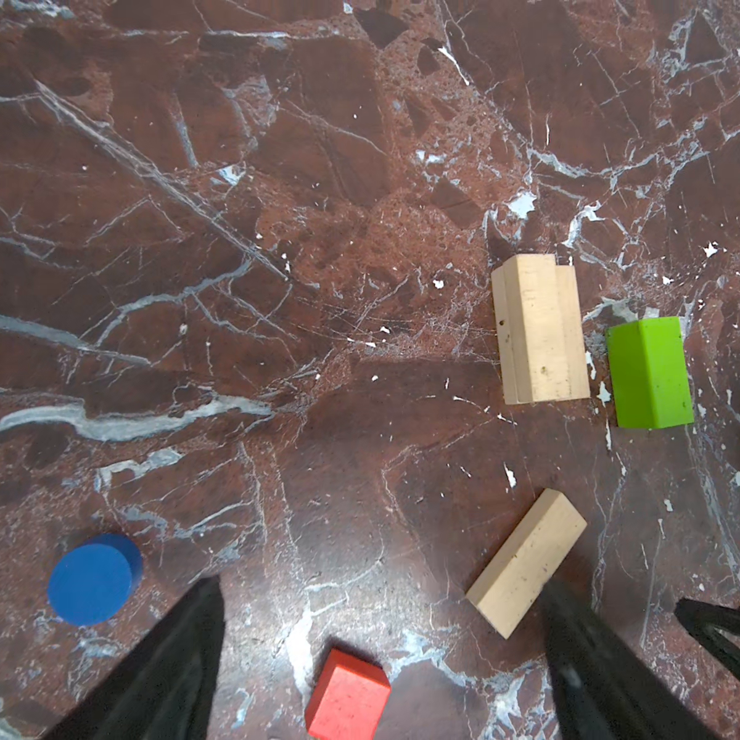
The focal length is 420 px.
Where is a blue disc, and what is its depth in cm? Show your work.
Pixel: (98, 571)
Endpoints: (69, 552), (122, 606)
Size in the image = √((122 - 69)² + (606 - 552)²) = 76 px
True size ≈ 3.0 cm
Distance from the camera = focal length × true size / size in the image = 420 × 3.0 / 76 = 16.6 cm
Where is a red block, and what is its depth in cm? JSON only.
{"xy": [349, 697], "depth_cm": 19.4}
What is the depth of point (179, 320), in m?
0.203
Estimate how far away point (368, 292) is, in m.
0.231
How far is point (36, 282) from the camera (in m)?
0.189
